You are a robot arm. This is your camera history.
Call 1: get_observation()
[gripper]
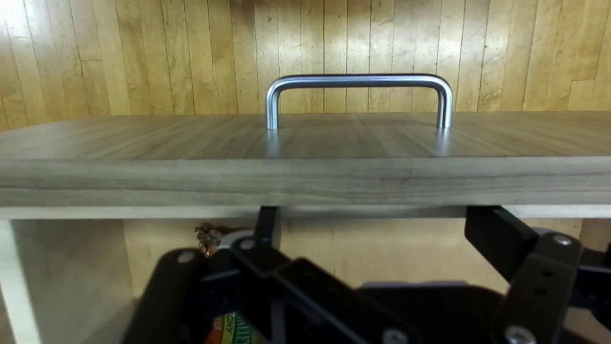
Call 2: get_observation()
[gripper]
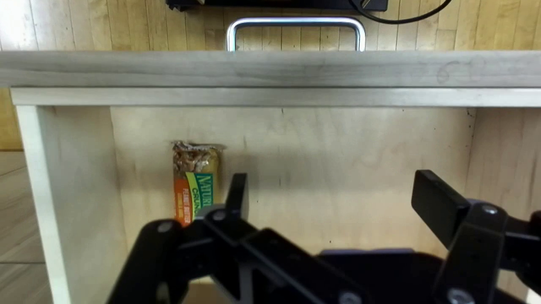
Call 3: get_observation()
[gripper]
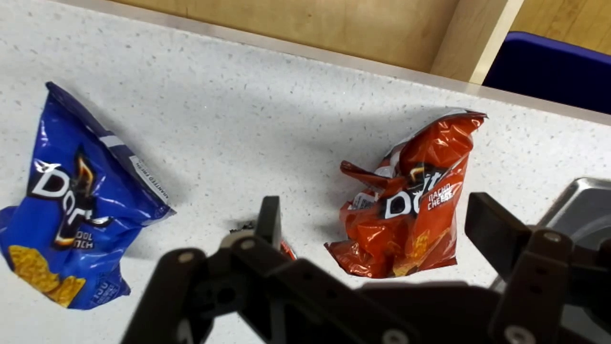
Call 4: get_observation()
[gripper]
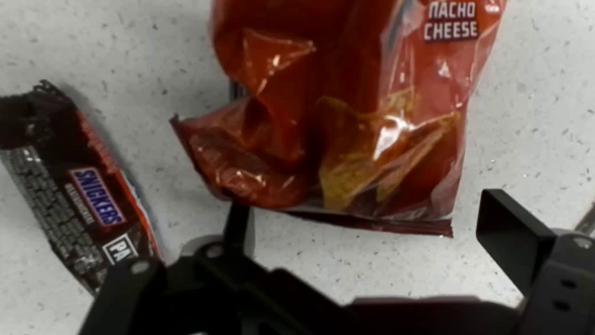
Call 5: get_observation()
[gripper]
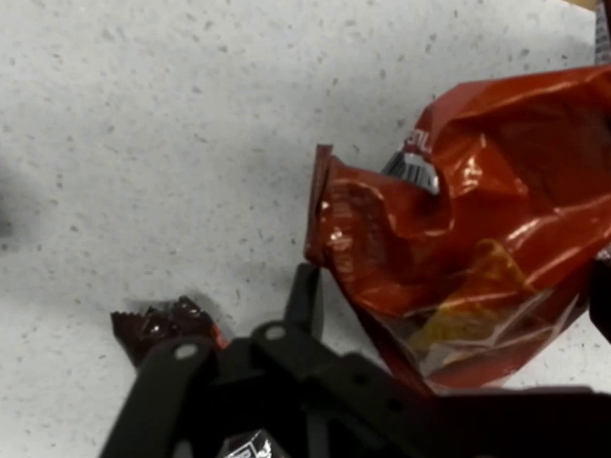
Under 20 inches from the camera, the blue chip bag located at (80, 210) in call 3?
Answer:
Yes
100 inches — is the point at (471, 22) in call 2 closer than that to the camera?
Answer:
Yes
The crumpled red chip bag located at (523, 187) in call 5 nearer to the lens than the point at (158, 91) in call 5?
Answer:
Yes
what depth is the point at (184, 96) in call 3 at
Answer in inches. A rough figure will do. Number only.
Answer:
10
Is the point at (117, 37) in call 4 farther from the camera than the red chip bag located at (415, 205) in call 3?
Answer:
No
